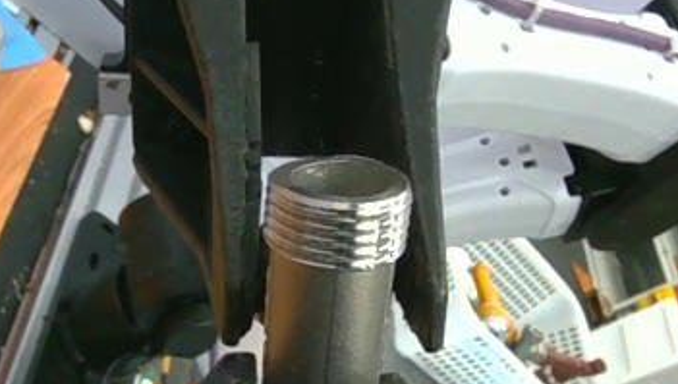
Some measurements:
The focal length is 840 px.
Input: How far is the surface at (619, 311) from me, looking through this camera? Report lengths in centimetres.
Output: Approx. 425.7 cm.
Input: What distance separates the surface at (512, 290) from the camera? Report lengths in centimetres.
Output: Approx. 105.4 cm.
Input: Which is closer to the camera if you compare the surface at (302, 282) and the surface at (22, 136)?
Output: The surface at (302, 282).
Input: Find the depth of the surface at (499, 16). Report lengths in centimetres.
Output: Approx. 36.8 cm.
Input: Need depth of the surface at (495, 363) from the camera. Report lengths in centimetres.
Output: Approx. 84.5 cm.
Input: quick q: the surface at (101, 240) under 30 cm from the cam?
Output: Nope.
